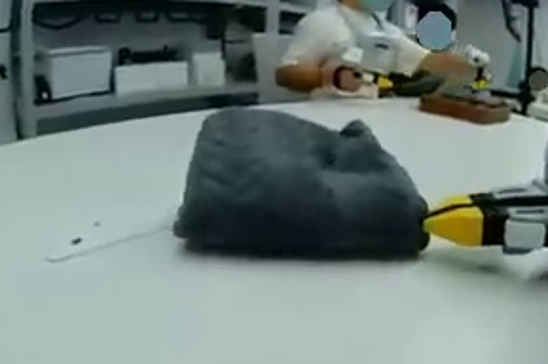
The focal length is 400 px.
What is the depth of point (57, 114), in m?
1.686
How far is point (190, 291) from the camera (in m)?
0.260
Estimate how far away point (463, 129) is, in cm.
100.2
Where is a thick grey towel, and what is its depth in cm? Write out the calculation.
Position in the image: (279, 184)
Edge pixels: (188, 174), (422, 200)
Size in pixels = sqrt((422 - 188)^2 + (200 - 174)^2) = 235 px
Physical size ≈ 18.4 cm
Depth = focal length * physical size / size in pixels = 400 * 18.4 / 235 = 31.3 cm
